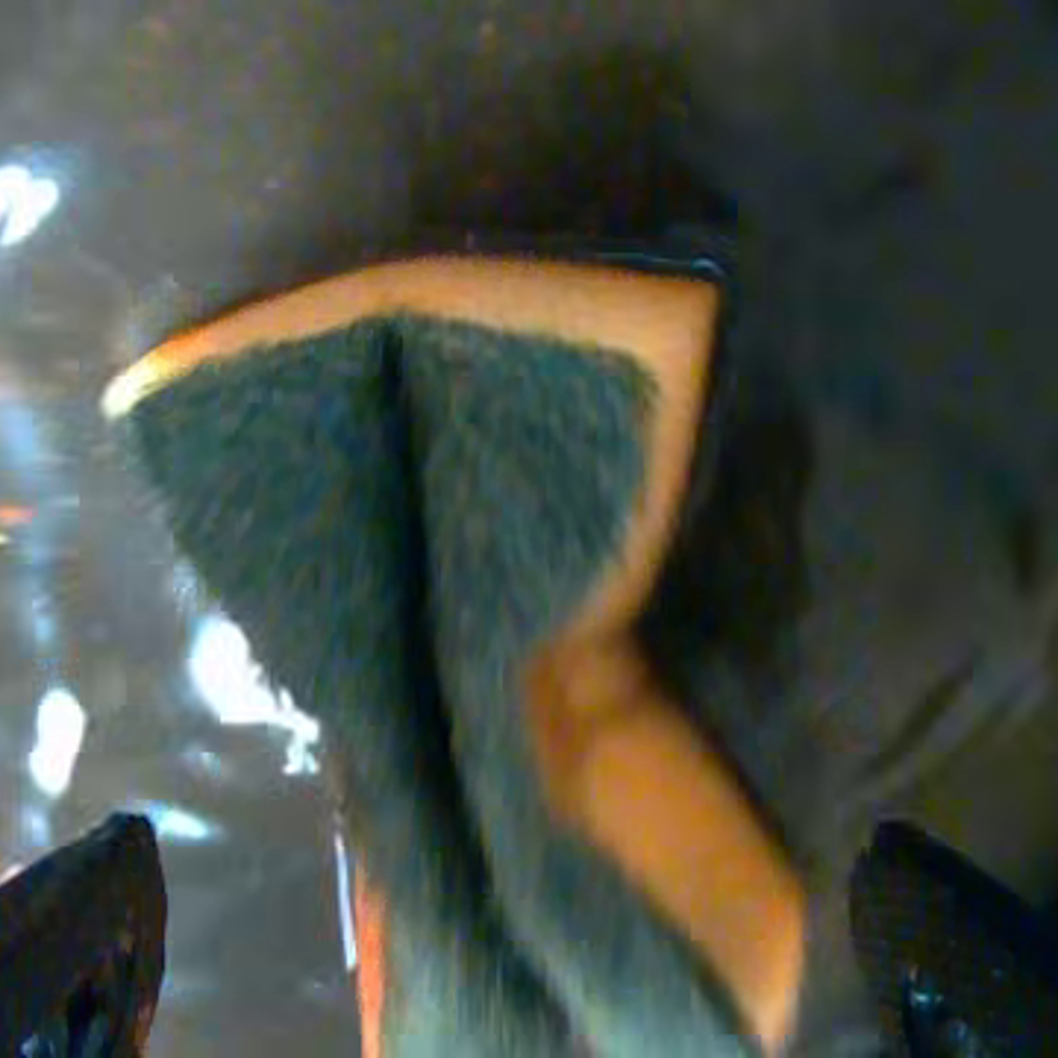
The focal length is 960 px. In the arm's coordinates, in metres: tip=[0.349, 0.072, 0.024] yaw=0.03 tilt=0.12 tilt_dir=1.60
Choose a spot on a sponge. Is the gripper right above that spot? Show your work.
Sponge: pixel (448, 592)
Going straight down, the gripper lands at: (499, 868)
Gap right in the image ≈ -0.005 m
Gap up in the image ≈ 0.029 m
Image right, in the arm's axes = (cos(yaw), sin(yaw)) = (cos(0.03), sin(0.03)) = (1.000, 0.030)
Image up, in the arm's axes = (-sin(yaw), cos(yaw)) = (-0.030, 1.000)
Move = gap right × image right + gap up × image up = -0.005 × (1.000, 0.030) + 0.029 × (-0.030, 1.000) = (-0.006, 0.029) m
Goal = tip + move = (0.349, 0.072) + (-0.006, 0.029) = (0.343, 0.101) m
Distance to move = √((-0.006)² + 0.029²) = 0.030 m
Lined up (within 0.02 m)? 0.030 ≥ 0.02, so no
